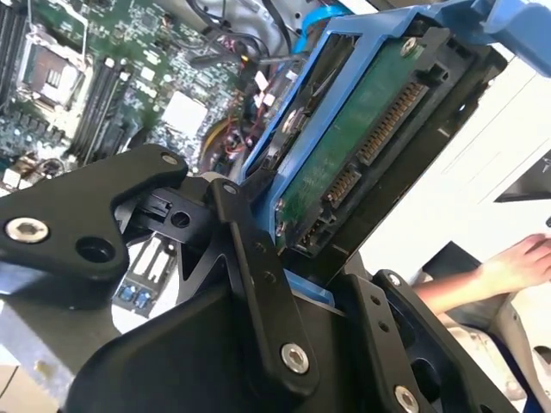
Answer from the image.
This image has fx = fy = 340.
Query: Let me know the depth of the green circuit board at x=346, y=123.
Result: About 112 mm.
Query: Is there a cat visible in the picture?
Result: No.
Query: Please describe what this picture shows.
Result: A black robotic gripper is positioned beside a blue-framed drive with an exposed green circuit board and connector, with the inside of a computer and a person's arm also in view.
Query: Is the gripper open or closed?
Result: Partly open, around the blue-framed drive.
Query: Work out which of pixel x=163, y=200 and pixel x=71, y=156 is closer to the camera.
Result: Pixel x=163, y=200.
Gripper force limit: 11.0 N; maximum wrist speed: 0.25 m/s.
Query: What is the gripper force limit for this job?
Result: 11.0 N
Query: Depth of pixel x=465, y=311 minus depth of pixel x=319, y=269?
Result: About 942 mm.
